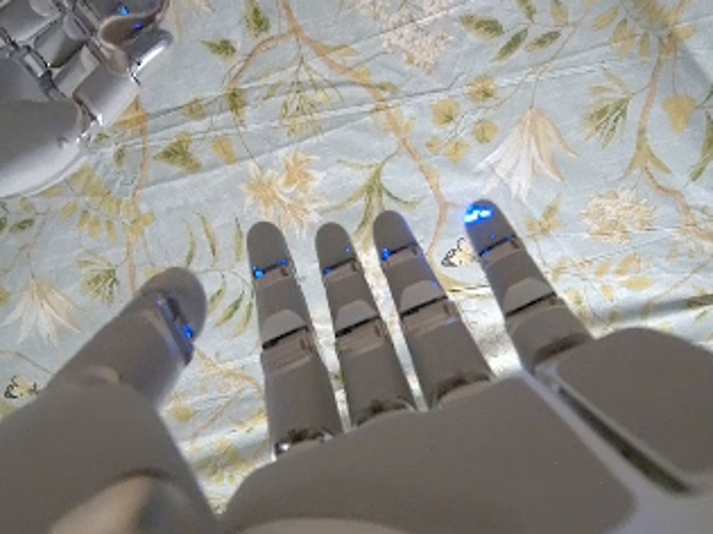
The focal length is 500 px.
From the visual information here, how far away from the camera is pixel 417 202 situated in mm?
662

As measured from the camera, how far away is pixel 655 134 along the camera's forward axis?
64.5cm

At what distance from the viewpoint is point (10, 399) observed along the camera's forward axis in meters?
0.742

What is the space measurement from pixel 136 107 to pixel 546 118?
0.496 metres

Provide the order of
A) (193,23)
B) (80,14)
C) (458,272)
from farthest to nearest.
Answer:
1. (458,272)
2. (193,23)
3. (80,14)

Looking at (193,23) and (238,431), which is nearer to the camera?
(193,23)

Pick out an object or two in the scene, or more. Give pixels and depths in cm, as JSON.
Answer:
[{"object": "pale blue floral backdrop curtain", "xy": [530, 64], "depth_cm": 61.3}]

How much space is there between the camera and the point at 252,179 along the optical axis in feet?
2.115

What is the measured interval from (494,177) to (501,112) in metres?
0.073

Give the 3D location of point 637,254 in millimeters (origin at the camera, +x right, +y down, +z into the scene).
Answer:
(376, -13, 698)

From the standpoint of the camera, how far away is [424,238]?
678 mm

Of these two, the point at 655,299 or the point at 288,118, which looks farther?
the point at 655,299

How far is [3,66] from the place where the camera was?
27.9 cm

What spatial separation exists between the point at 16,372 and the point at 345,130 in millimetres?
586

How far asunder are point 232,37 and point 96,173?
0.234 m

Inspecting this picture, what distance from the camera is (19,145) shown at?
0.220 m

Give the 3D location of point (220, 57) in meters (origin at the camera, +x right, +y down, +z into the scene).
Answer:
(-0.160, -0.222, 0.595)

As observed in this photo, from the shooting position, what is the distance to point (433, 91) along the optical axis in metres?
0.618
